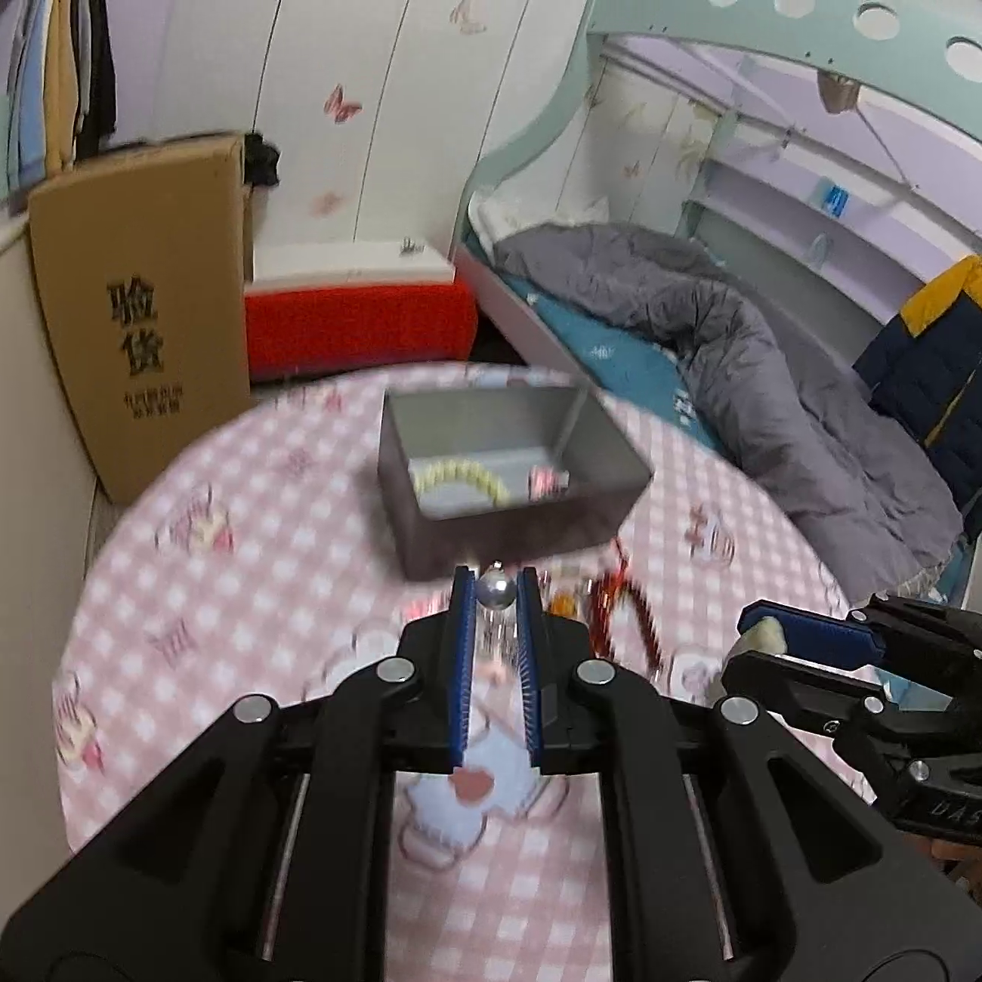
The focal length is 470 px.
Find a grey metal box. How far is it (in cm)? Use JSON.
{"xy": [515, 427], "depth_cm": 32.2}
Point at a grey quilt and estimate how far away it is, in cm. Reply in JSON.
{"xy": [729, 369], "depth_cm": 93.9}
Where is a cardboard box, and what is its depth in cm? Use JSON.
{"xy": [137, 236], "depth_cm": 56.1}
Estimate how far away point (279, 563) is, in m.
0.24
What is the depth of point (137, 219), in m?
0.54
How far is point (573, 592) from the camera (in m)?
0.27
